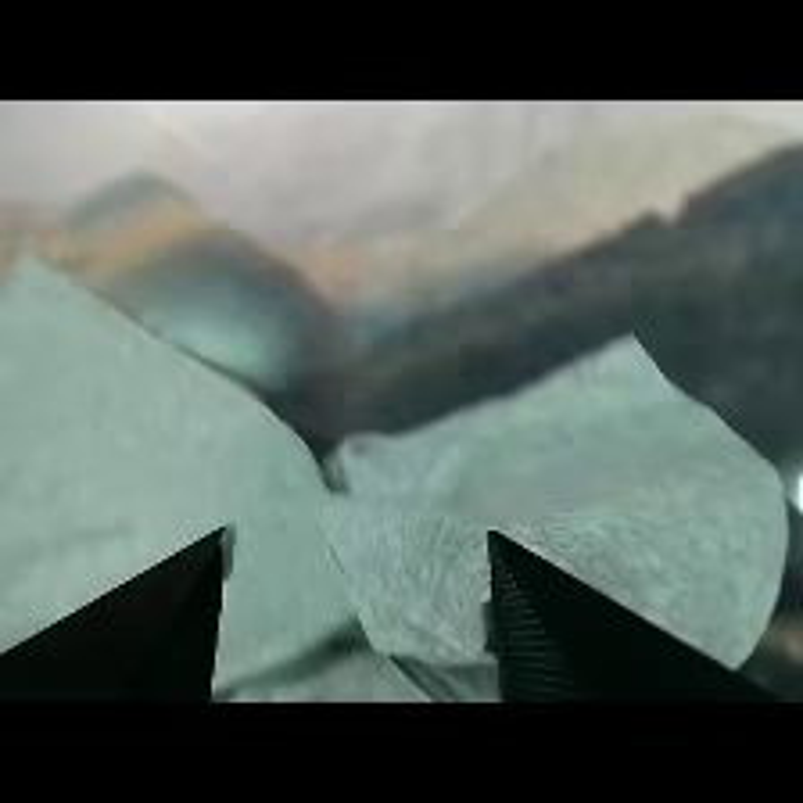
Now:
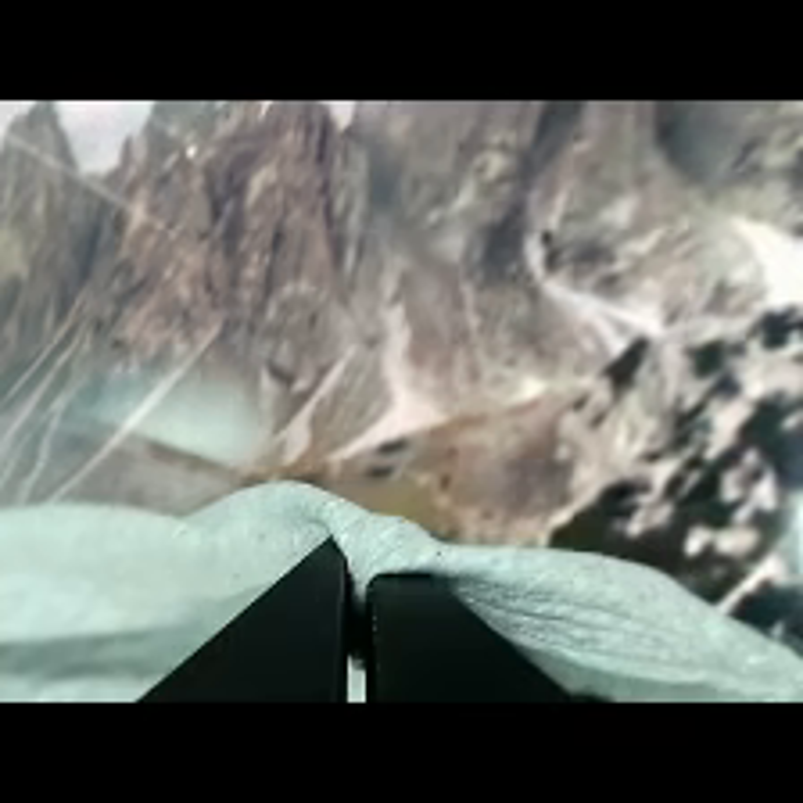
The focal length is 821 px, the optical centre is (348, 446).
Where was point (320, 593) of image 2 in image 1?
on the gripper
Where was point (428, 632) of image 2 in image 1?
on the gripper
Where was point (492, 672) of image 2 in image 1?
on the gripper
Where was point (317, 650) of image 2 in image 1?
on the gripper
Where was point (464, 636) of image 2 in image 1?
on the gripper
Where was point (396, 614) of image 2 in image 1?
on the gripper
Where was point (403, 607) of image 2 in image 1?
on the gripper
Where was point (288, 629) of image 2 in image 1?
on the gripper
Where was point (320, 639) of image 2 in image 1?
on the gripper
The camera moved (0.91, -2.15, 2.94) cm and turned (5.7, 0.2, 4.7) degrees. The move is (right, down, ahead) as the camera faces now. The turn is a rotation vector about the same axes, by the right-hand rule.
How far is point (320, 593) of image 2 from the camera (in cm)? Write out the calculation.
In image 1: it moves with the camera, so can't triangulate
Depth ≈ 15.8 cm
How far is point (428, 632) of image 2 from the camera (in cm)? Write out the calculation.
In image 1: it moves with the camera, so can't triangulate
Depth ≈ 14.1 cm
